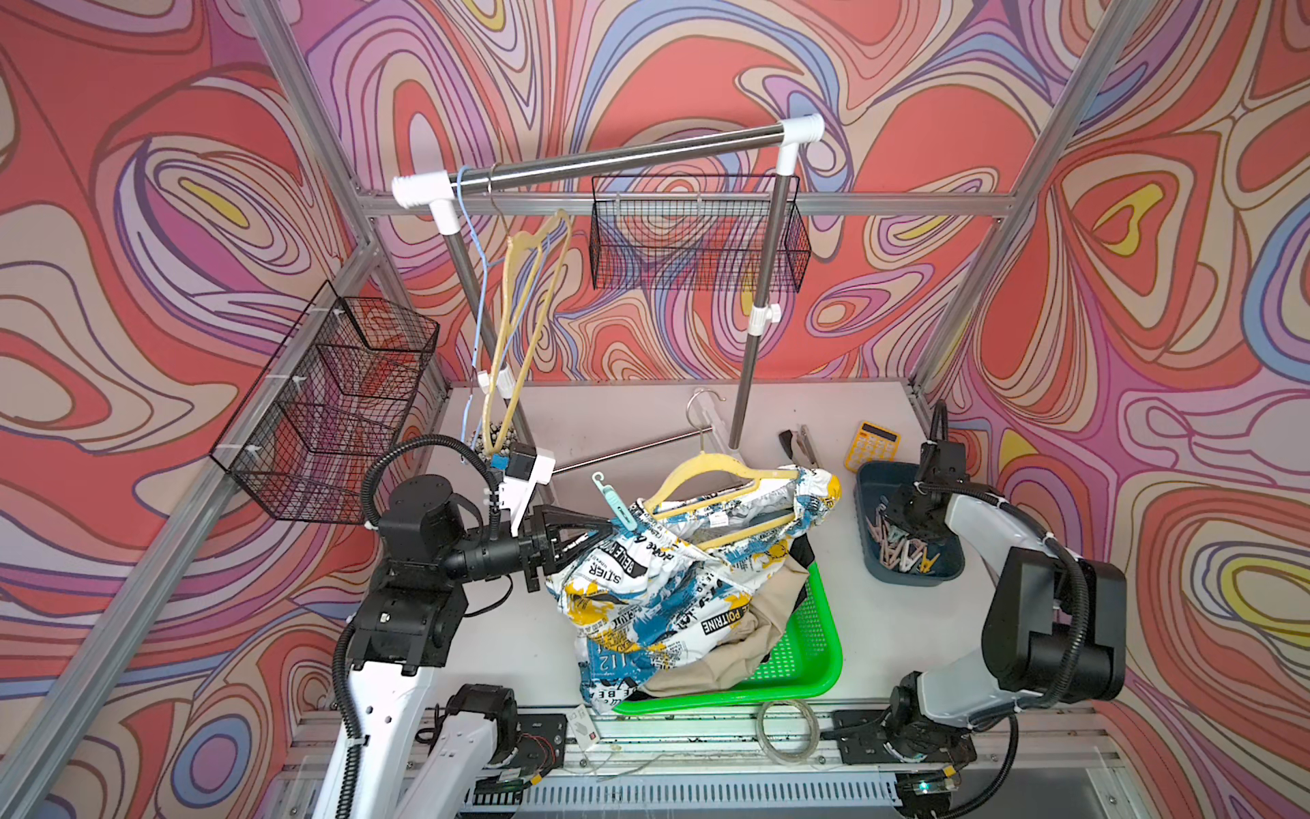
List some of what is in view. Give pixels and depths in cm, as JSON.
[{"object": "beige shorts", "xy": [736, 657], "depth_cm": 72.0}, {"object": "clothes rack with steel bar", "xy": [443, 191], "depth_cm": 48.7}, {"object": "clear tape roll", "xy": [771, 753], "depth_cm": 72.5}, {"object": "green plastic basket tray", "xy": [804, 660], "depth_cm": 82.0}]
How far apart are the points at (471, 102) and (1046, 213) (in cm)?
98.2
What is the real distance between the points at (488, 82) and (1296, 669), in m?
1.259
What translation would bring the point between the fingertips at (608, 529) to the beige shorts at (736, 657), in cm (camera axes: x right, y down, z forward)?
16.9, 21.3, 14.7
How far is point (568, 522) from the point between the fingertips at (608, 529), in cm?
5.2
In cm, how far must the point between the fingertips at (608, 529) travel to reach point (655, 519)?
5.8
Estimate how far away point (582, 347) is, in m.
1.186
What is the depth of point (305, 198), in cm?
79.7
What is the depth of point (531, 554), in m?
0.505
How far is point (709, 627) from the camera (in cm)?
72.1
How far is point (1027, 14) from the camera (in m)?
0.725
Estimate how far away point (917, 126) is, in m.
0.832
